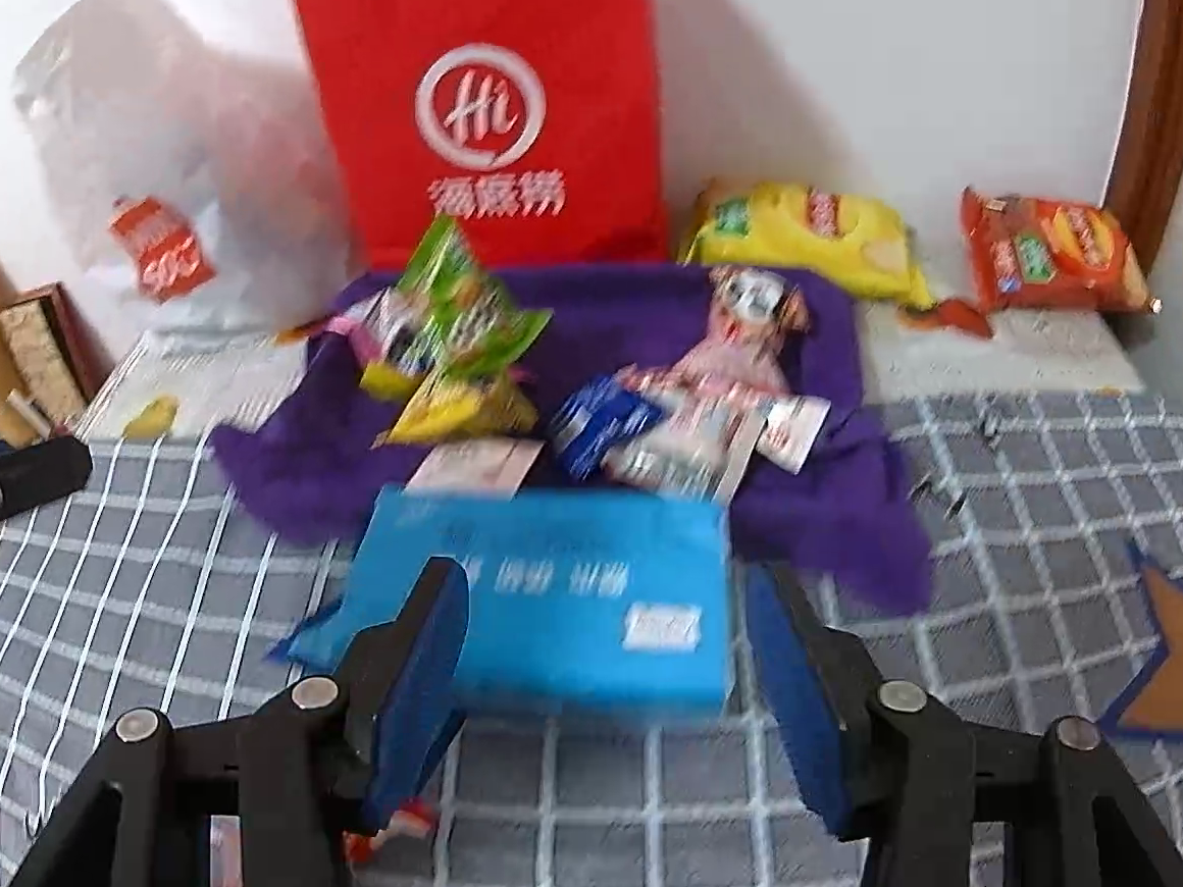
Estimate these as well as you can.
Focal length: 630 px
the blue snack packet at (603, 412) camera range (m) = 0.338
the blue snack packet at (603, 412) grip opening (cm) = 5.4
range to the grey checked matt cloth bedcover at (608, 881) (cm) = 19.5
